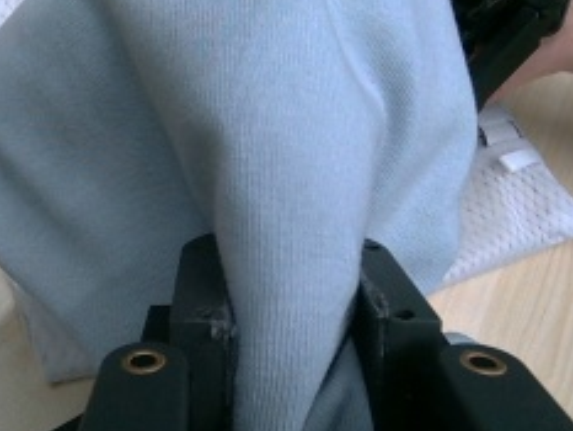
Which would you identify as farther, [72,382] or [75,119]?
[72,382]

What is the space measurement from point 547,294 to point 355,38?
22.5cm

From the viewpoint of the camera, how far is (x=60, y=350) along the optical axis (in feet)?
0.600

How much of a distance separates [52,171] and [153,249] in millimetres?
28

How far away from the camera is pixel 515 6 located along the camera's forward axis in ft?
0.689

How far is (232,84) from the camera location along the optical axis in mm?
84

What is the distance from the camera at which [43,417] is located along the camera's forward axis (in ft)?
0.563

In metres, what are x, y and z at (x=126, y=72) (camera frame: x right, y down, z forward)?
(-0.030, -0.026, 0.097)

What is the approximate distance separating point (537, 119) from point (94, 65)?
0.309 metres

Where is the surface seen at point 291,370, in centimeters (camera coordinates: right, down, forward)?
(0.1, 2.4, 8.0)

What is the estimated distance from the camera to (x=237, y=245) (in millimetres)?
84

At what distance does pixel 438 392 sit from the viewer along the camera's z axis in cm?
7.0

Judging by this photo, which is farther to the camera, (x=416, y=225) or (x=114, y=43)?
(x=416, y=225)

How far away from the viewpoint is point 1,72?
10.7 cm

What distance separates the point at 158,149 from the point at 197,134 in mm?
21

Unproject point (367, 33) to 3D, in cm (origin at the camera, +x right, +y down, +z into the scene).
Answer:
(1.4, -3.3, 9.9)

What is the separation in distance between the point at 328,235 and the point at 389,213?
0.124 ft

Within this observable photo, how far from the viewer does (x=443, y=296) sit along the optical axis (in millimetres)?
254

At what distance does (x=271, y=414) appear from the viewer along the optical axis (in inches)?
3.13

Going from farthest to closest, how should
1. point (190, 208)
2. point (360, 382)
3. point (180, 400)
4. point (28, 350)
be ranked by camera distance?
1. point (28, 350)
2. point (190, 208)
3. point (360, 382)
4. point (180, 400)

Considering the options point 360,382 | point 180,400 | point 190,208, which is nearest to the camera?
point 180,400

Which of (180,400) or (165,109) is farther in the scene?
(165,109)

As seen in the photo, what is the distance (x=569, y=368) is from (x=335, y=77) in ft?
0.758
